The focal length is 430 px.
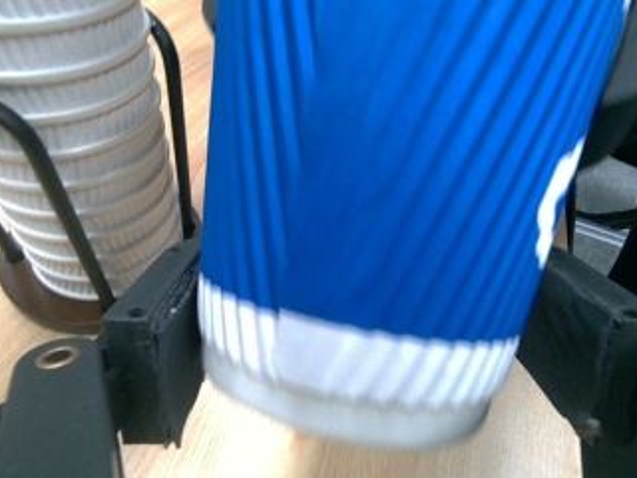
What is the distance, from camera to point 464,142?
0.167ft

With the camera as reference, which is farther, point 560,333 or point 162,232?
point 162,232

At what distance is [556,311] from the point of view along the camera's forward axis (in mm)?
77

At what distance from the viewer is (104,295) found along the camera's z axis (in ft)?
0.67

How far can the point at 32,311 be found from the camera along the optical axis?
210mm

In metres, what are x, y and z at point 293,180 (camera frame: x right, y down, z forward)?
(-0.004, -0.009, 0.063)

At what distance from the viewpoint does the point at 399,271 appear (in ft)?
0.21

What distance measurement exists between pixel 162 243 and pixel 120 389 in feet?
0.53

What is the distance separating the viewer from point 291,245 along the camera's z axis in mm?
67

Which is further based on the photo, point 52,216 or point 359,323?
point 52,216

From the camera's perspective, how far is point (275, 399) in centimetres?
7.4

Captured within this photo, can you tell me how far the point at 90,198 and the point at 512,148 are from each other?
16.5 cm

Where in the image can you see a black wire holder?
(40, 158)

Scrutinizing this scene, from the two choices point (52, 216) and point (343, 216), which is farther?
point (52, 216)

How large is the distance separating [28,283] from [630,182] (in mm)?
1660

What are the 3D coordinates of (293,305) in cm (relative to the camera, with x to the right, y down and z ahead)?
(-0.4, 1.1, 6.9)

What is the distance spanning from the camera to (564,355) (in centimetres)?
7.6

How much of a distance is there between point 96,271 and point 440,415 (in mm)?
168
